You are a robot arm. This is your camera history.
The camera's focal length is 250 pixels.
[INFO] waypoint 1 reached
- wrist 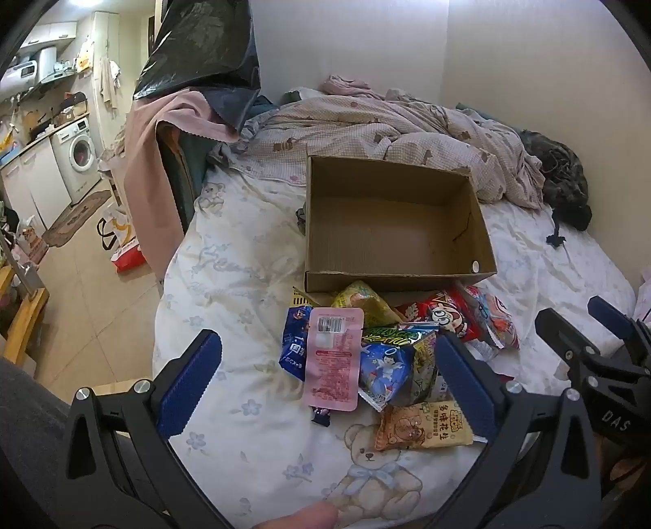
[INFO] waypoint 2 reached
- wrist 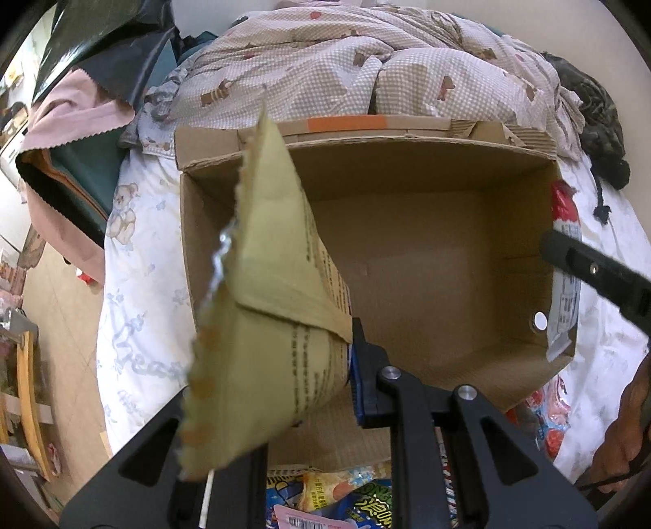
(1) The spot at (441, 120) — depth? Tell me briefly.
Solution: Looks like 280 mm.
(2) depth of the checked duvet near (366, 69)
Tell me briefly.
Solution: About 316 mm from the camera.
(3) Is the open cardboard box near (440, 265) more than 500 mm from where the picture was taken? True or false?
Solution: False
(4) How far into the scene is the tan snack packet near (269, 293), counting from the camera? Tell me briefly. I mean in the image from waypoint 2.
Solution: Close to 57 mm.
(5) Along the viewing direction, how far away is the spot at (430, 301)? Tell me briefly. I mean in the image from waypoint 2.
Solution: Somewhere near 217 mm.
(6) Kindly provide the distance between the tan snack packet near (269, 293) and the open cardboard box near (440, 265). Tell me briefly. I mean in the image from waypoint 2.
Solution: Roughly 203 mm.
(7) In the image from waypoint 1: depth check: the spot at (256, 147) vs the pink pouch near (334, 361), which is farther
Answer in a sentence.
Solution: The spot at (256, 147) is further away.
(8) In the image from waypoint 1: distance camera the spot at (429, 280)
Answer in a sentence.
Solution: The camera is 310 mm from the spot at (429, 280).
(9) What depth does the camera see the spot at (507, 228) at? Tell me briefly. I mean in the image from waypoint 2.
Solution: About 218 mm from the camera.
